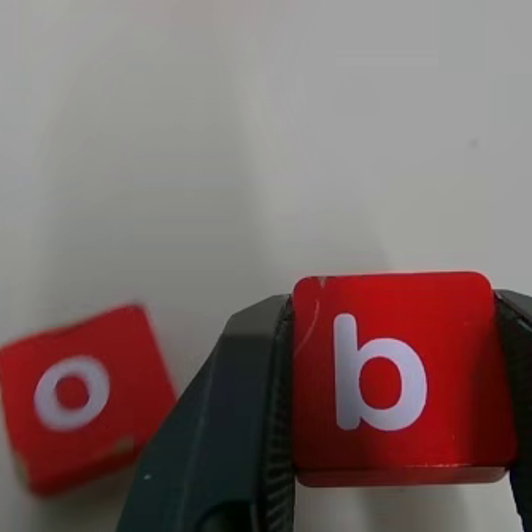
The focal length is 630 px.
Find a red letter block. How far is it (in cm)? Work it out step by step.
Pixel: (88, 394)
Opposite edges: (7, 426), (167, 373)
Span in the image = √((167 - 7)² + (426 - 373)²) = 169 px
Physical span ≈ 3.0 cm
Distance = focal length × physical span / span in the image = 630 × 3.0 / 169 = 11.2 cm
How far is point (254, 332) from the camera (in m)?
0.082
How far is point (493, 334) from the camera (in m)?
0.091
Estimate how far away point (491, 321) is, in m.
0.092
